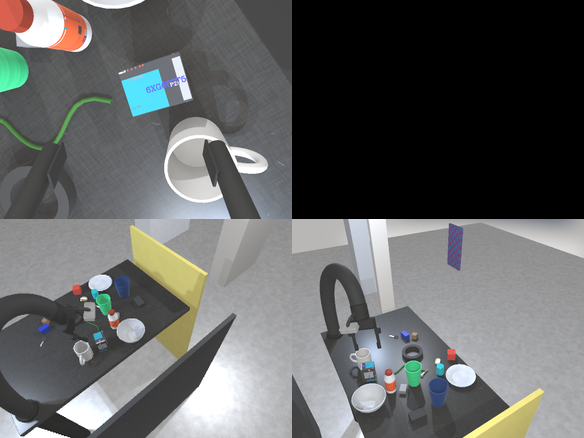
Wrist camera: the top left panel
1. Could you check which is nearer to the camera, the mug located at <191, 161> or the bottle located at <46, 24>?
The bottle.
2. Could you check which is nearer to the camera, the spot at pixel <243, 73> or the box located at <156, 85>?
The box located at <156, 85>.
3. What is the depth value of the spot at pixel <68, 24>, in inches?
9.4 inches.
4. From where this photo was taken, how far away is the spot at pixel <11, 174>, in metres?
0.327 metres.
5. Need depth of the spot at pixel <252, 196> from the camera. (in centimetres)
29.9 centimetres.
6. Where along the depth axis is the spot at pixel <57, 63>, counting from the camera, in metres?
0.311 metres.
